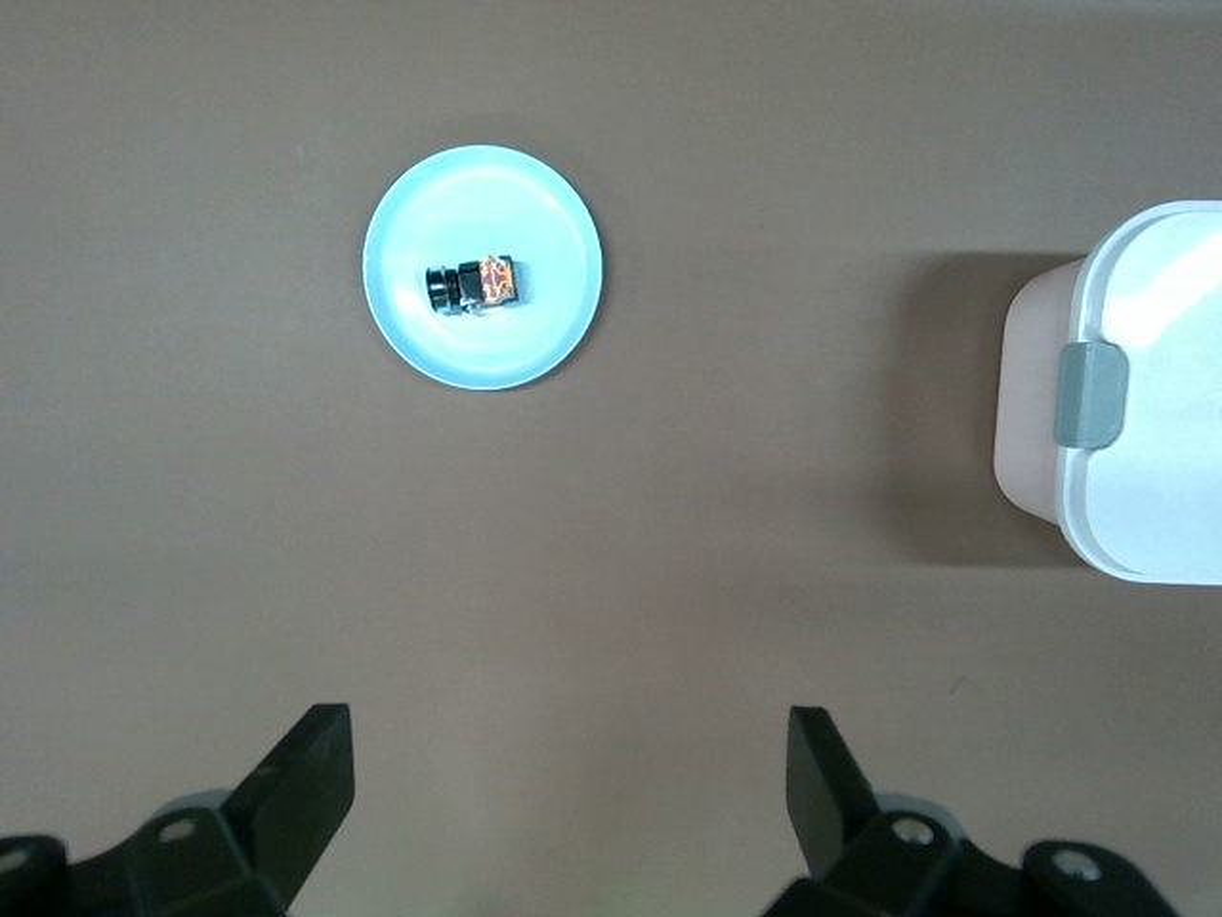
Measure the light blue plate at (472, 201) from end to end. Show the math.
Real size ≈ 18.5 cm
Edge pixels: (482, 146), (482, 388)
Apparent size = 388 - 146 = 242 px
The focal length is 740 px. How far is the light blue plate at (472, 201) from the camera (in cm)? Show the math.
Distance from the camera = focal length · real size / apparent size = 740 · 18.5 / 242 = 56.6 cm
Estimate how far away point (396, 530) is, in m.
0.615
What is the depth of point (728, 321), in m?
0.597
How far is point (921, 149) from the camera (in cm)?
58.1
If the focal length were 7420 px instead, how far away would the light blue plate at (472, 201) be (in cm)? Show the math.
Distance from the camera = focal length · real size / apparent size = 7420 · 18.5 / 242 = 567.2 cm
